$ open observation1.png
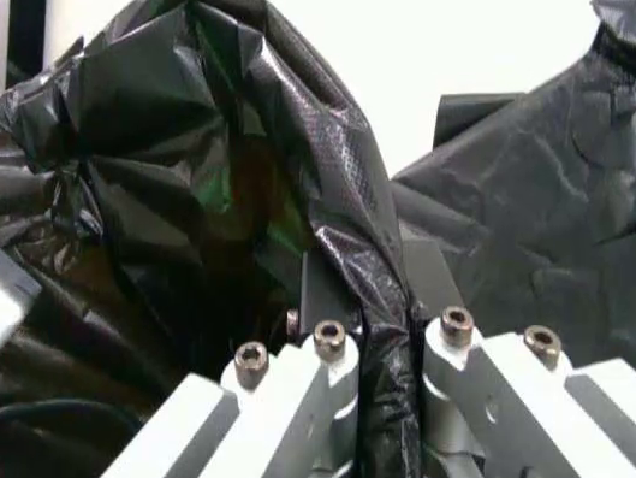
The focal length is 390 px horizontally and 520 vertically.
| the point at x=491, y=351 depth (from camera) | 7.8cm |
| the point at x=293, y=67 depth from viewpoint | 11.9cm |
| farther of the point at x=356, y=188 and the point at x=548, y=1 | the point at x=548, y=1 |
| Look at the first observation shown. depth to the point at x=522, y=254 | 31.3cm |
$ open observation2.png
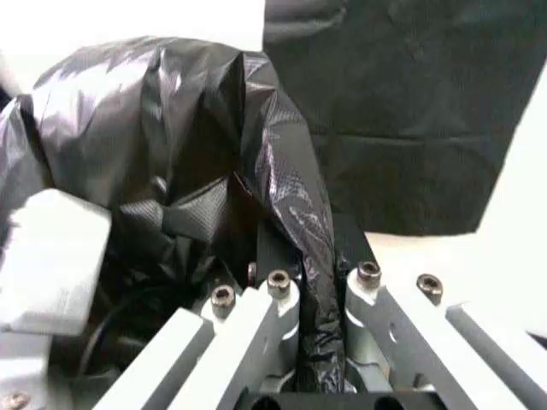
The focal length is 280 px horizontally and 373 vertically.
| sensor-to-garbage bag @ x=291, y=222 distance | 10.5cm |
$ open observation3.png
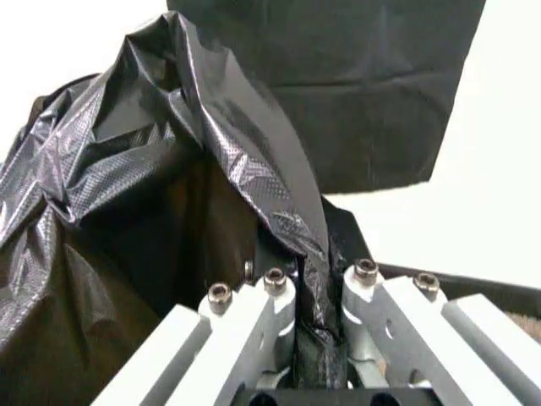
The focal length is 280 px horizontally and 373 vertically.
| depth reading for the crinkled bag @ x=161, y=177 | 12.4cm |
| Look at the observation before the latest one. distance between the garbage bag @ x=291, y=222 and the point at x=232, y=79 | 5.1cm |
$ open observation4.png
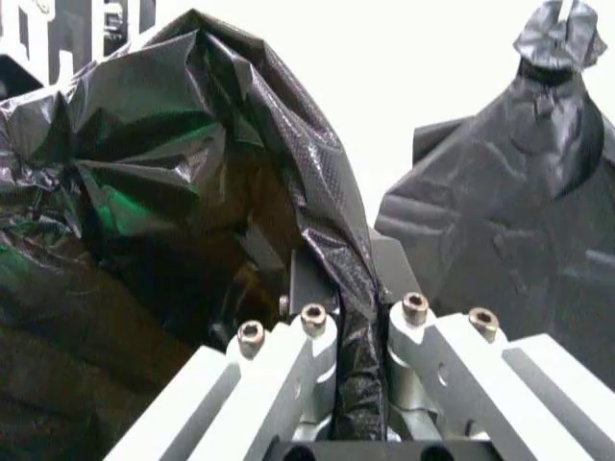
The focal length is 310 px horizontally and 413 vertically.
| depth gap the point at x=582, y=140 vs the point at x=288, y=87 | 18.9cm |
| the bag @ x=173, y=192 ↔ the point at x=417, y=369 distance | 11.1cm |
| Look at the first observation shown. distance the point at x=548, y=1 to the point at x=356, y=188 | 29.3cm |
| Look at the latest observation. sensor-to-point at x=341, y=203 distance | 11.1cm |
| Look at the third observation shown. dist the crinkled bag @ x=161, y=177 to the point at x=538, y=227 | 42.6cm |
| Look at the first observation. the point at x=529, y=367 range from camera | 7.4cm |
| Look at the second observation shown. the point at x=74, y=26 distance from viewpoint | 44.3cm |
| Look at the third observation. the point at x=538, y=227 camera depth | 32.6cm |
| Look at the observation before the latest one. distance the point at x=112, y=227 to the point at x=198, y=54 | 7.3cm |
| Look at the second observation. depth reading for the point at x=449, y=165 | 34.3cm |
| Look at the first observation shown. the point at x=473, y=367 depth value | 8.2cm |
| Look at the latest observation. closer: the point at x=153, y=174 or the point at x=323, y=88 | the point at x=153, y=174 |
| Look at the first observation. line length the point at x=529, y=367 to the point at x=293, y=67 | 8.7cm |
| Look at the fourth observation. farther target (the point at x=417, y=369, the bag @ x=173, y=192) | the bag @ x=173, y=192 |
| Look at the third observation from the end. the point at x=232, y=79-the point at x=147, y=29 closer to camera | the point at x=232, y=79 |
